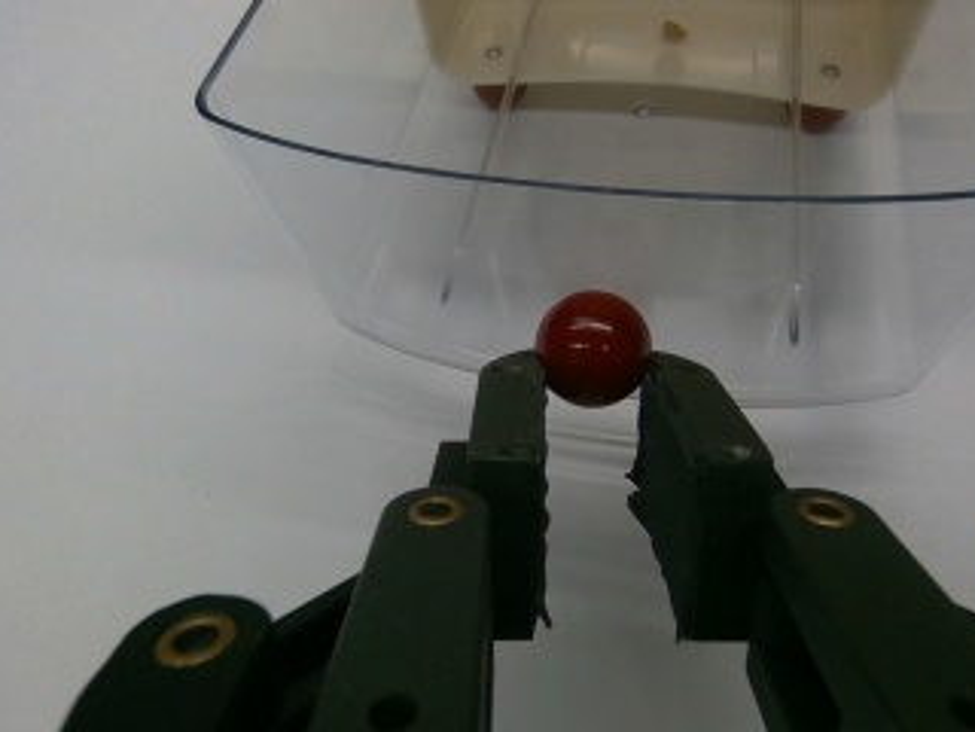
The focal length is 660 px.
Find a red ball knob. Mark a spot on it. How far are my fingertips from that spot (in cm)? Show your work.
Where the fingertips would meet: pixel (590, 404), depth ~ 11.2 cm
Red ball knob: pixel (595, 337), depth ~ 9.8 cm
Forward = object depth - fingertip depth = 9.8 - 11.2 = -1.4 cm
Right of the fingertips ~ 0.0 cm
Down from the fingertips ~ -1.1 cm
Distance = sqrt(forward**2 + right**2 + down**2) = sqrt((-1.4)**2 + 0.0**2 + (-1.1)**2) = 1.8 cm
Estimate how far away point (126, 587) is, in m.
0.139
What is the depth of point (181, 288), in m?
0.183
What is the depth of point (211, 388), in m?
0.164
